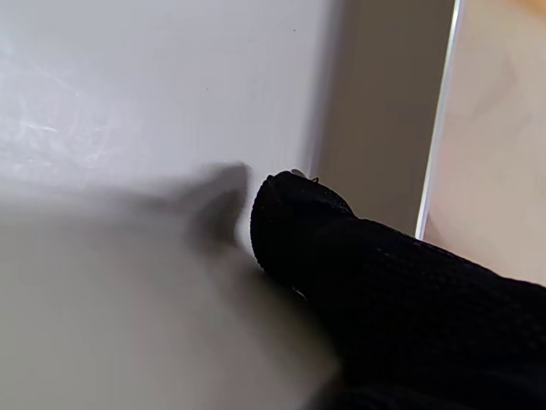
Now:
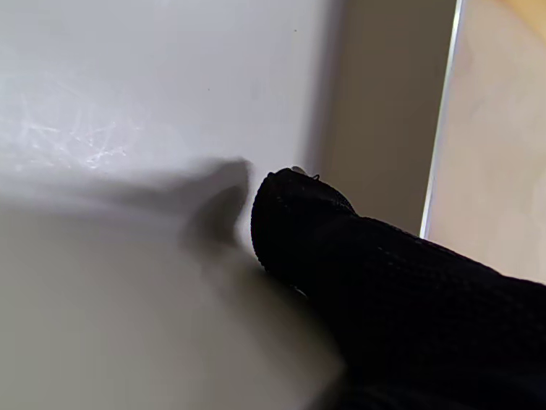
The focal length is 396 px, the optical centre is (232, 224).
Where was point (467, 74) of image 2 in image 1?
[510, 92]
